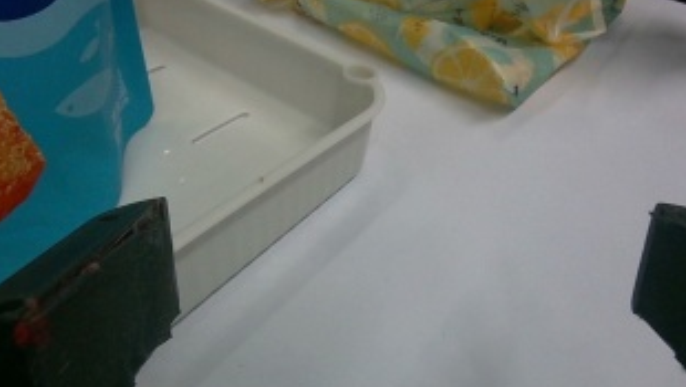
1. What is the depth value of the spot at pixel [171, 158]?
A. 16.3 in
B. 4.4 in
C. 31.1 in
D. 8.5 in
D
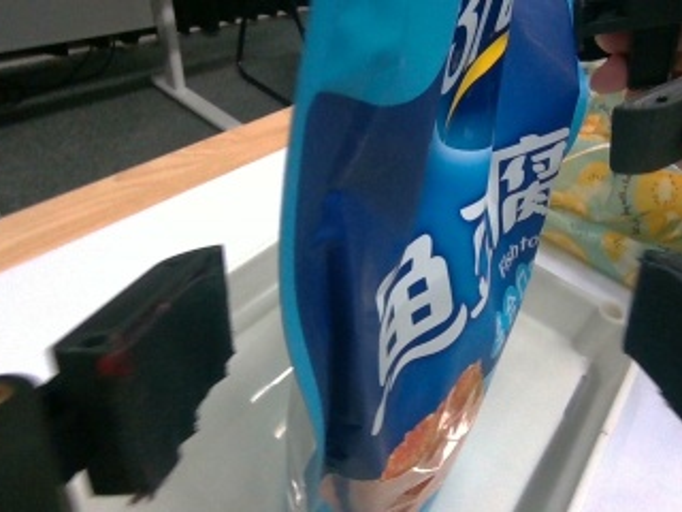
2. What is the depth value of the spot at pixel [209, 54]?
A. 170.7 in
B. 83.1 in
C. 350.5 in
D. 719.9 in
B
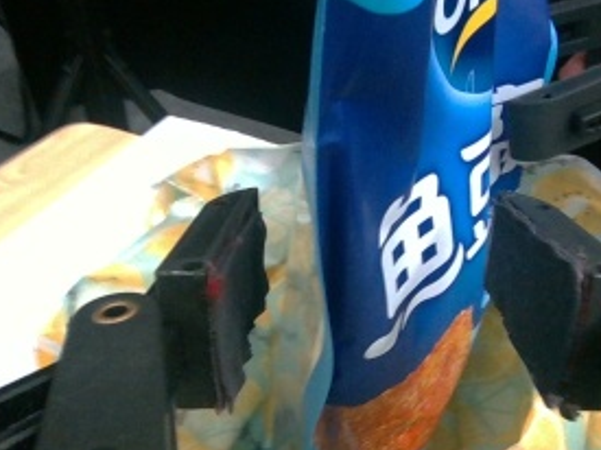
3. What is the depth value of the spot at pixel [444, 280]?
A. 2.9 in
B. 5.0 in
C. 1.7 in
B
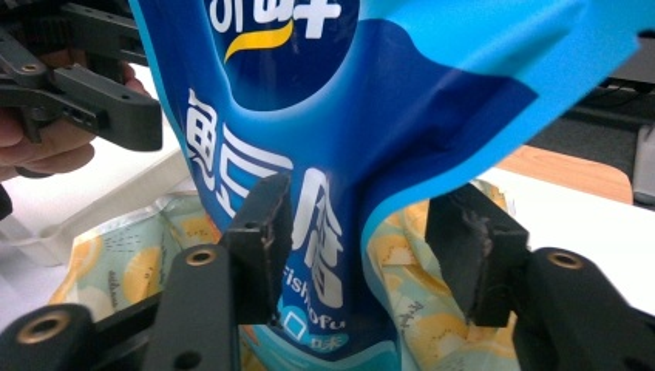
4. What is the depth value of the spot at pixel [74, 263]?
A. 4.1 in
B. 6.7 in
B
